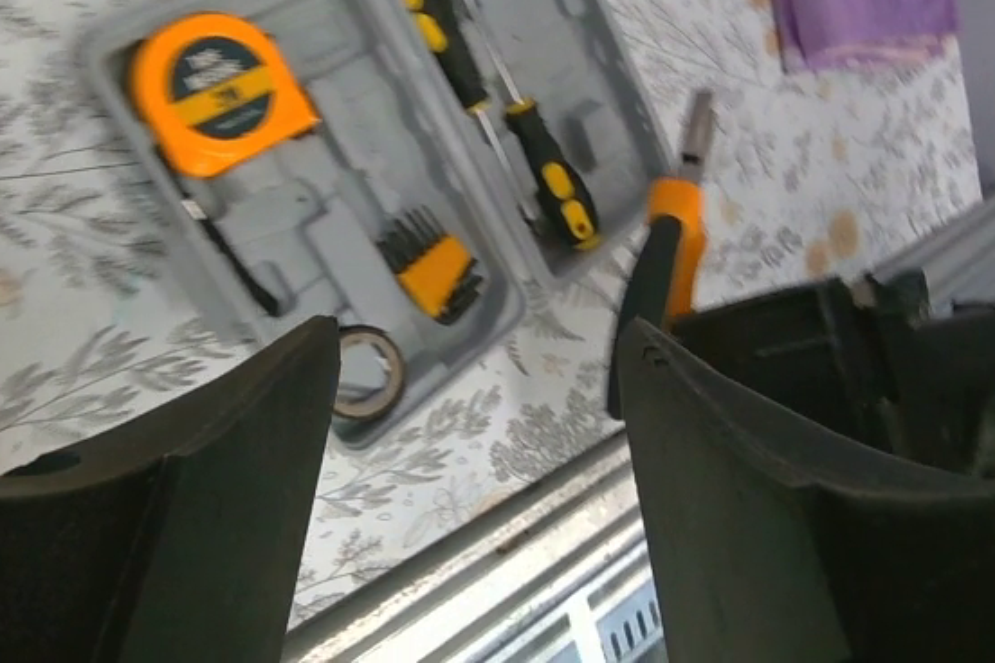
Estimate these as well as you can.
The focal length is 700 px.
By how much should the gripper move forward to bring its tips level with the orange-handled pliers? Answer in a sentence. The forward distance from the fingertips along the gripper's pointing direction to the orange-handled pliers is 3.2 inches.
Can you see if the orange tape measure is left of the fingertips? Yes
distance from fingertips to the tool case @ (305, 208)? Answer in a sentence. The gap from the gripper tips to the tool case @ (305, 208) is around 6.9 inches.
need to line the fingers up with the orange-handled pliers, which way, left or right? Answer in a sentence. Aligning the TCP with the orange-handled pliers requires a shift to the right.
Measured only along the gripper's pointing direction, how far away from the fingertips is the orange tape measure? Answer in a sentence. For the fingertips to be even with the orange tape measure, the arm must advance 5.4 inches.
